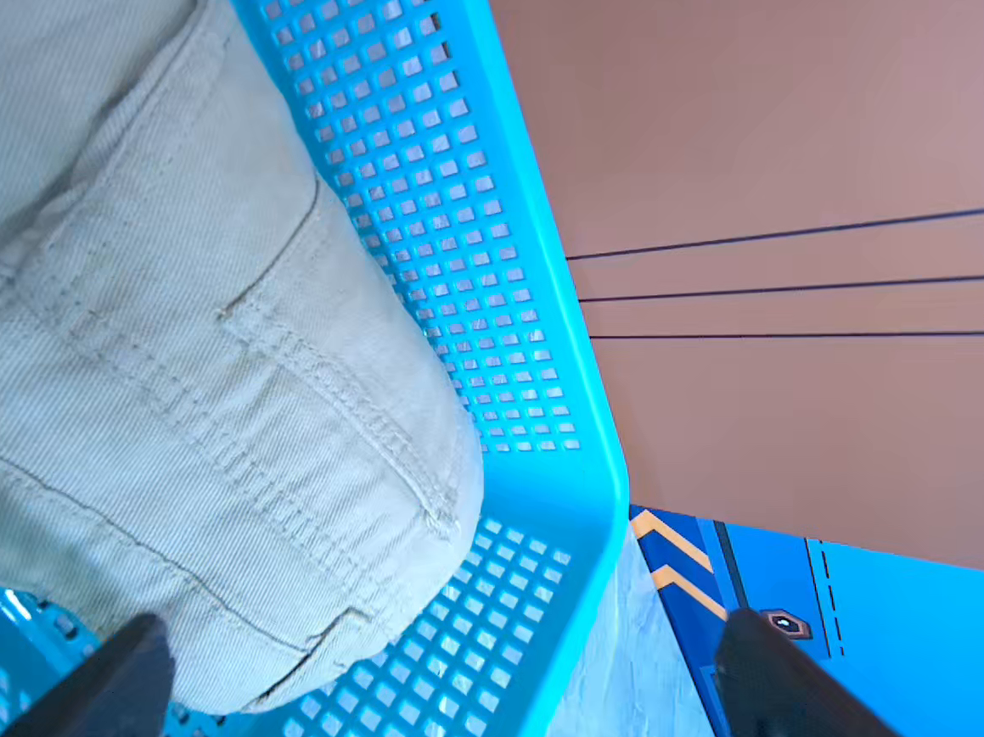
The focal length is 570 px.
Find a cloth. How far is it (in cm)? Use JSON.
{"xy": [170, 426], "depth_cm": 16.8}
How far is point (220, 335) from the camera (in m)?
0.167
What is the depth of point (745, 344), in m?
0.400
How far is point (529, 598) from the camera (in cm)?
27.3
